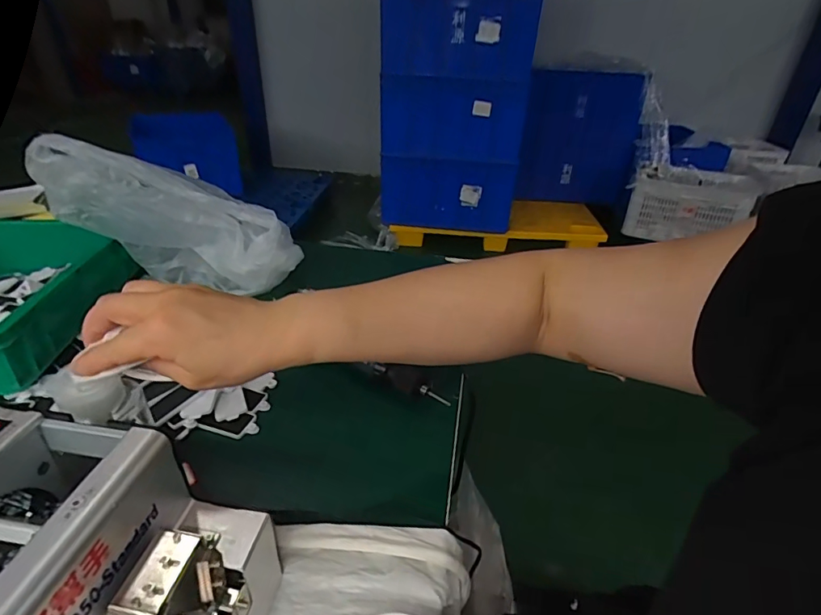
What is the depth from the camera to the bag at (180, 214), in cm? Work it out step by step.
Edges: (24, 153), (304, 258)
True size across the view ≈ 41.0 cm
Size in pixels = sqrt((304 - 24)^2 + (258 - 153)^2) = 299 px
Focal length ≈ 460 px
Depth = focal length * true size / size in pixels = 460 * 41.0 / 299 = 63.1 cm
